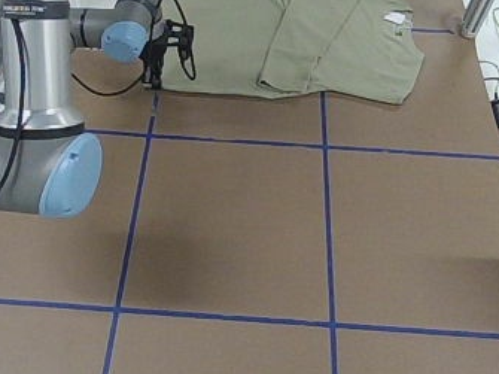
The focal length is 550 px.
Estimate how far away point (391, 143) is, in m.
1.24
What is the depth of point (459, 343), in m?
0.98
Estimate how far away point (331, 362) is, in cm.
96.6
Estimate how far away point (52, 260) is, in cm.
107.7
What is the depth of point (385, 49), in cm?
140.7
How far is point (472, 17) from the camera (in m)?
1.38
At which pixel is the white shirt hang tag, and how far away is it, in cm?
(393, 17), 147.3 cm
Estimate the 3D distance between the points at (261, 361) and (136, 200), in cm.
41.1
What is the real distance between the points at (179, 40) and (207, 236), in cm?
41.3
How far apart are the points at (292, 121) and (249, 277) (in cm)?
39.7
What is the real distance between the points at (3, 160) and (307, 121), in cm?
75.1
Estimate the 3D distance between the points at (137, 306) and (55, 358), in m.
0.17
